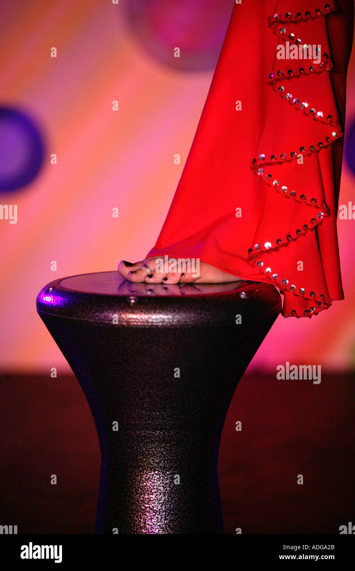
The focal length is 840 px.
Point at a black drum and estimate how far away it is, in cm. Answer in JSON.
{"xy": [158, 388], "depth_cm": 95.1}
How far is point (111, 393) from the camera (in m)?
0.97
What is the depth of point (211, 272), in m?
1.02
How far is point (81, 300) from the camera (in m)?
0.92
